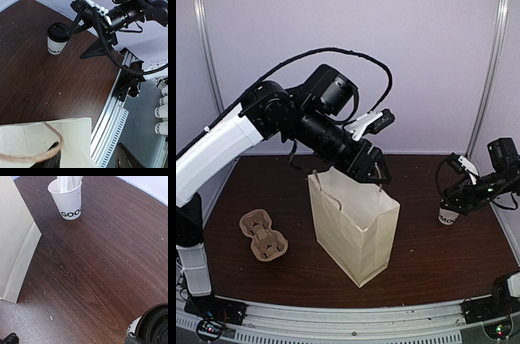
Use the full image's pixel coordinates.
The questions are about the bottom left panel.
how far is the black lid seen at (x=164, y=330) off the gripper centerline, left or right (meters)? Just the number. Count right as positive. 0.118
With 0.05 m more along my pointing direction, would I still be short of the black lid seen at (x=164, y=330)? Nope.
